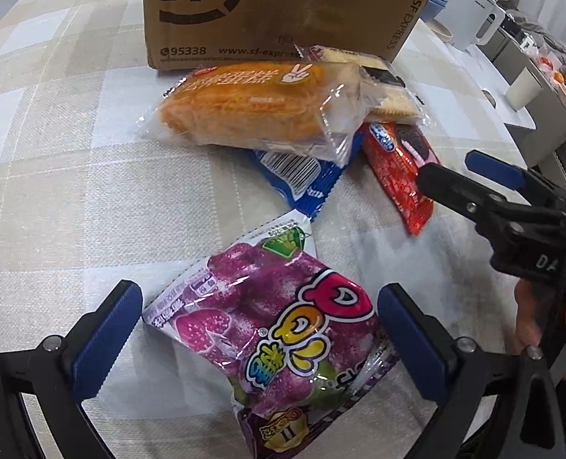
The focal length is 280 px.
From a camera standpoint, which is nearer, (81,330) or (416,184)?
(81,330)

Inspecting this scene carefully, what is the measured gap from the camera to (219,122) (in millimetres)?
141

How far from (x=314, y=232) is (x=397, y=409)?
0.133 metres

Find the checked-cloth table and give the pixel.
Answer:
(14, 171)

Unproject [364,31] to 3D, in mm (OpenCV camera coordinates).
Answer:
(67, -152, 175)

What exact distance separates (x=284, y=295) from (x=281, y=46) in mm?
178

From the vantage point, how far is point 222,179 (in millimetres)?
173

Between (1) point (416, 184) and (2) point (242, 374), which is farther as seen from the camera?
(1) point (416, 184)

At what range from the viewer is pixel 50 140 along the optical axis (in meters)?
0.148

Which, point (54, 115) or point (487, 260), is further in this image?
point (487, 260)

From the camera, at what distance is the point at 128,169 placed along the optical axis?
0.157 meters

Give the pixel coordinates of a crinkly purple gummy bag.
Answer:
(277, 350)

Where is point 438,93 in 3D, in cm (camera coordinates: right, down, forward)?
(21.2, -17.5, 30.6)

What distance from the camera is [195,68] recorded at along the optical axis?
185 mm

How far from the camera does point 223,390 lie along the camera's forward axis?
13.0 cm

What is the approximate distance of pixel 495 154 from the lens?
0.298 metres

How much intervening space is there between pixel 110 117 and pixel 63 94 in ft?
0.207

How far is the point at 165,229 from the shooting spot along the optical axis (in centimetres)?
15.1

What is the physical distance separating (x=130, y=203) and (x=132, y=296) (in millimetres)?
72
